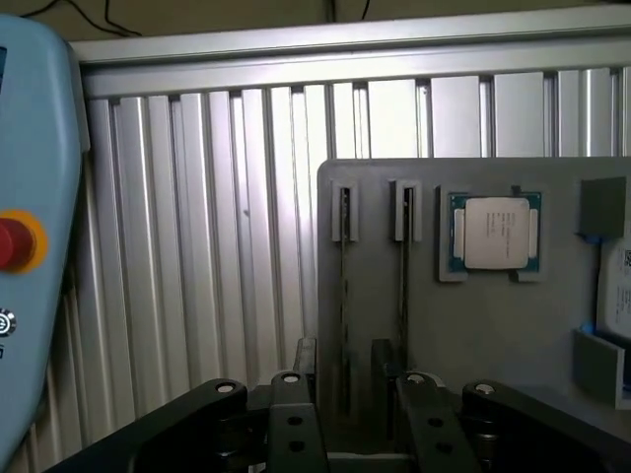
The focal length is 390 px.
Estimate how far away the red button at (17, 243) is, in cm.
22.0
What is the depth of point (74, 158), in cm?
22.2
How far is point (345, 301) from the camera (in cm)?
24.3
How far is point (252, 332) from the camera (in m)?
0.260
